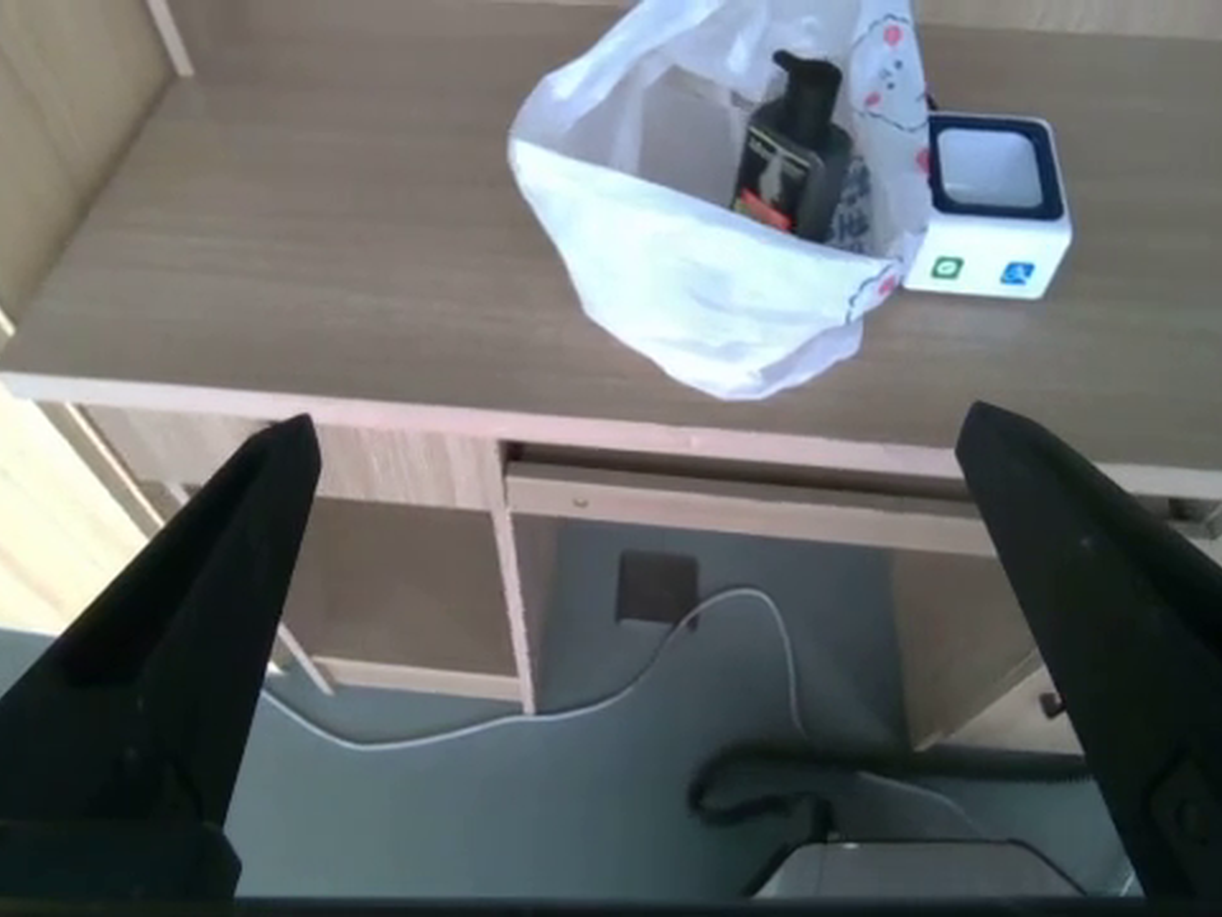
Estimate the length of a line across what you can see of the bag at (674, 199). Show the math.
True size ~ 24.4 cm
Opposite edges: (528, 199), (927, 199)
Size in the image = 927 - 528 = 399 px
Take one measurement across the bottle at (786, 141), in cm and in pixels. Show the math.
True size ~ 6.4 cm
Opposite edges: (747, 131), (850, 159)
Size in the image = sqrt((850 - 747)**2 + (159 - 131)**2) = 107 px
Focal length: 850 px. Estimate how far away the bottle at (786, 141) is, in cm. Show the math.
Distance = focal length * true size / size in the image = 850 * 6.4 / 107 = 50.8 cm
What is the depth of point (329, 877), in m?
1.009
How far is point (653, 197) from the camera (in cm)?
45.4
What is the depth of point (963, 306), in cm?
56.3
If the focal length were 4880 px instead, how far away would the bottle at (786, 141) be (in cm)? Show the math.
Distance = focal length * true size / size in the image = 4880 * 6.4 / 107 = 291.9 cm
